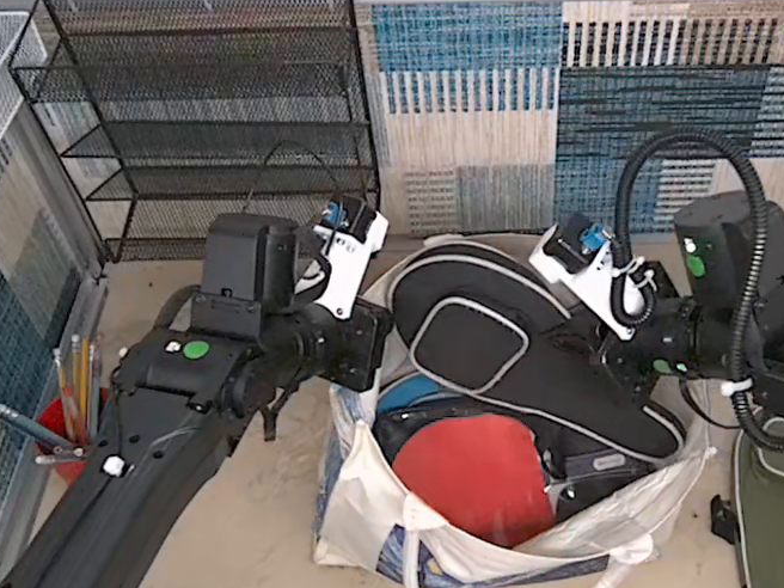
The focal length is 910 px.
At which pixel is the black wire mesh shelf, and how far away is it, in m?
(237, 109), 1.117 m
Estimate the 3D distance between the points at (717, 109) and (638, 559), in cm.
63.8
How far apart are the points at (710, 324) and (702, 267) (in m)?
0.051
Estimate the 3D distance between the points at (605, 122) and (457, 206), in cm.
23.1
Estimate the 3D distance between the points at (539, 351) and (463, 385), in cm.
10.6
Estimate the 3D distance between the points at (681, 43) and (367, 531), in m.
0.658
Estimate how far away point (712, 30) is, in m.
1.035
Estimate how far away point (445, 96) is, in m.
1.103
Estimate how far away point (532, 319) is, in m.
0.718
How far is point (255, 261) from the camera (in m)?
0.601
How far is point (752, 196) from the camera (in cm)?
53.4
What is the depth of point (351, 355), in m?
0.716
